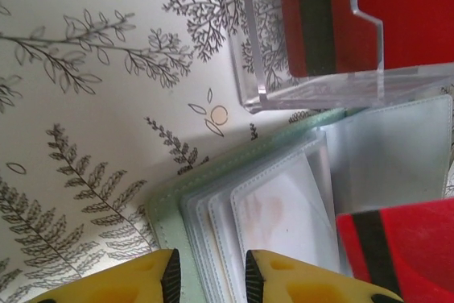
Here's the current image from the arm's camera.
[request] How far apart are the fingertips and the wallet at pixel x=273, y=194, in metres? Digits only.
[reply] 0.034
